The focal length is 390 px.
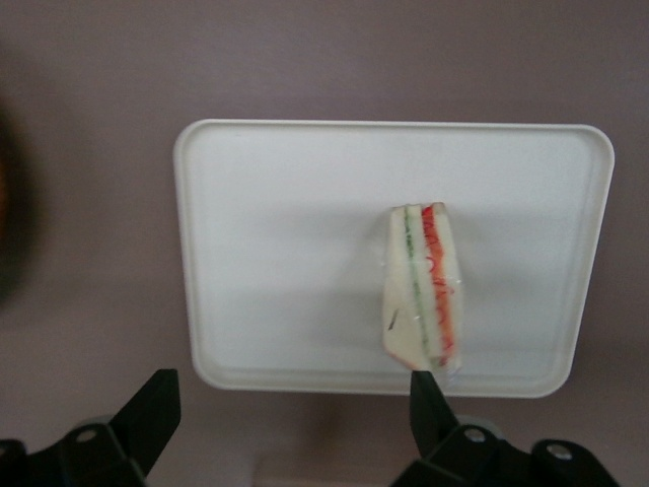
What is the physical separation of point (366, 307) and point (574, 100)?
0.26 m

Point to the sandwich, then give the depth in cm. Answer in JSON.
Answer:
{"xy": [423, 300], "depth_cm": 30.8}

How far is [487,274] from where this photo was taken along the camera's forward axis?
376mm

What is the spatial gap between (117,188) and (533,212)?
387 mm

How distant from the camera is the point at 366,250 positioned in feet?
1.23

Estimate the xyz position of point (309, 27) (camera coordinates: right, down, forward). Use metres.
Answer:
(-0.015, -0.183, 0.325)

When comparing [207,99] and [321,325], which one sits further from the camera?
[321,325]

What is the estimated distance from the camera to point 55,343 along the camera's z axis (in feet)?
1.36

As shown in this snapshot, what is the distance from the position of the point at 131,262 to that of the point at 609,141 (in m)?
0.45

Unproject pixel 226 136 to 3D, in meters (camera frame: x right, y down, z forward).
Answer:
(-0.089, -0.100, 0.349)

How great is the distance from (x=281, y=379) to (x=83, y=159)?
28.8 centimetres

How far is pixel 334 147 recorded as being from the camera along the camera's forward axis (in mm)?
349

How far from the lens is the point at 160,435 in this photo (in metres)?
0.13

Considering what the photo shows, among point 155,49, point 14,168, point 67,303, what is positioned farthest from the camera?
point 67,303

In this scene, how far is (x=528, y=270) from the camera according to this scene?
0.37m

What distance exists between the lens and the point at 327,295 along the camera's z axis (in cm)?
38.8

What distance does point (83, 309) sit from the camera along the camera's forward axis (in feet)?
1.32

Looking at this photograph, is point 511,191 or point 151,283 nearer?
point 511,191
